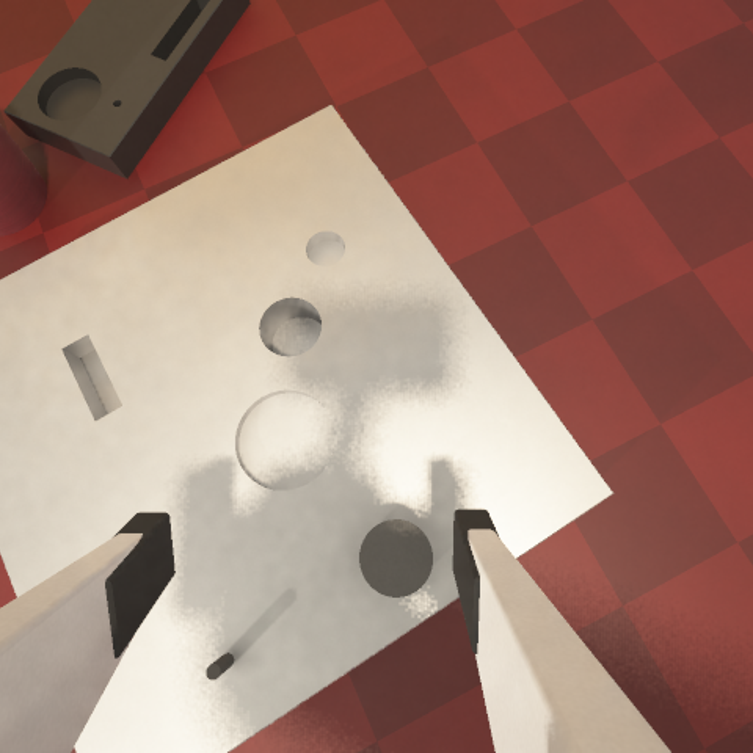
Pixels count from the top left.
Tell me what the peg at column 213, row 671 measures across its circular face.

0.5 cm

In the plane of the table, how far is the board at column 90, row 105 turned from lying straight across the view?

64 deg

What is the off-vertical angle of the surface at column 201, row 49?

0 deg

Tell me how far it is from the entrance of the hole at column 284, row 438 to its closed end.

0.5 cm

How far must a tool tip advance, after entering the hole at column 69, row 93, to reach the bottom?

0.7 cm

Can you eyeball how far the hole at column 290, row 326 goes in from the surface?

2.1 cm

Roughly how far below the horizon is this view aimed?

74 deg

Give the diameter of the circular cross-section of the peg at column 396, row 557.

2.3 cm

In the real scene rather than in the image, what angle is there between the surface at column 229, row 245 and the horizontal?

0 deg

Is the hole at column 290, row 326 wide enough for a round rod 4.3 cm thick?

No

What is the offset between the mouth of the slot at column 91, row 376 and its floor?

1.2 cm

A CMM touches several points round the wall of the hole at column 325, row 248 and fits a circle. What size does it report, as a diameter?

1.7 cm

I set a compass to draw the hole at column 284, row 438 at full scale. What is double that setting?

3.8 cm

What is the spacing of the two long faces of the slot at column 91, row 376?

1.2 cm

